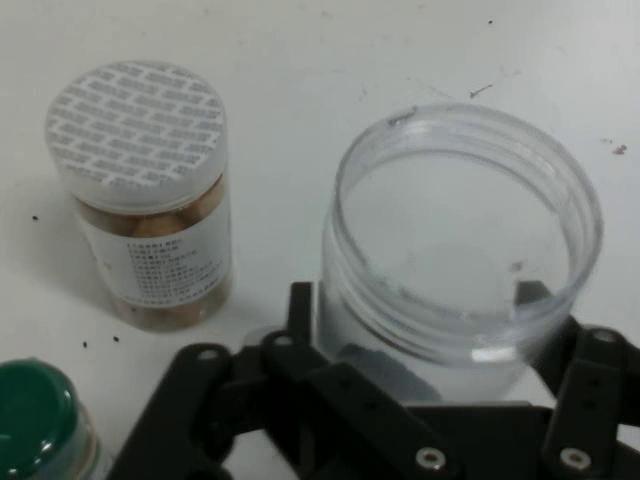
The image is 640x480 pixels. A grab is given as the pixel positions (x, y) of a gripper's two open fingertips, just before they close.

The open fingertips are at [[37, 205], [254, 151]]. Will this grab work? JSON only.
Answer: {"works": true}

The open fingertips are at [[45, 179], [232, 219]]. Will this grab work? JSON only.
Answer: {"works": true}

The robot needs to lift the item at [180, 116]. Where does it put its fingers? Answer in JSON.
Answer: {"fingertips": [[37, 194], [253, 153]]}

